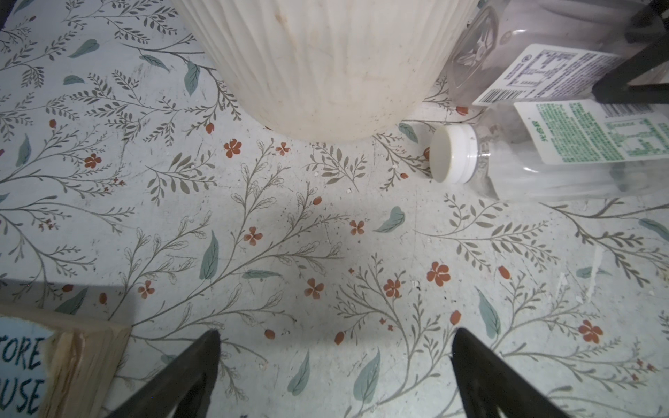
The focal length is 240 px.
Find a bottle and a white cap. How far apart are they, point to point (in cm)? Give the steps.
Bottle: pixel (486, 154), depth: about 16.3 cm
White cap: pixel (454, 147), depth: about 16.2 cm
Gap across the image: about 2.3 cm
Depth gap = 16.3 - 16.2 = 0.1 cm
Total distance = sqrt(gap across the image^2 + depth gap^2) = sqrt(2.3^2 + 0.1^2) = 2.3 cm
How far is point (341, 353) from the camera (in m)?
0.162
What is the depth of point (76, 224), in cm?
19.5
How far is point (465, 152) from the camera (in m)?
0.163
